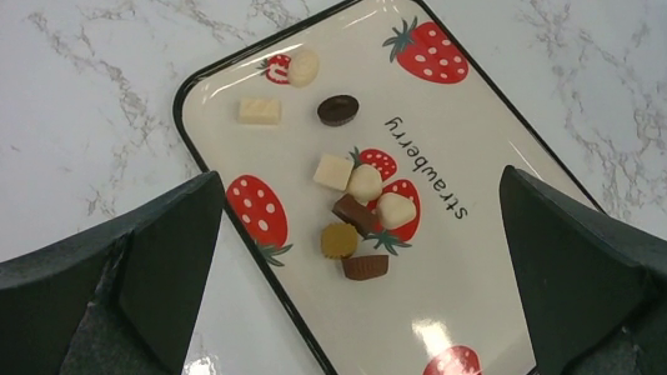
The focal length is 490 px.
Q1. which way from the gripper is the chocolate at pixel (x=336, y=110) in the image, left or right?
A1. left

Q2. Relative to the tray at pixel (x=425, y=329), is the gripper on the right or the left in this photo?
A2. left

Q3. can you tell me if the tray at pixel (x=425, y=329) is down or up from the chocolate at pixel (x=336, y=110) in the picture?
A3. down

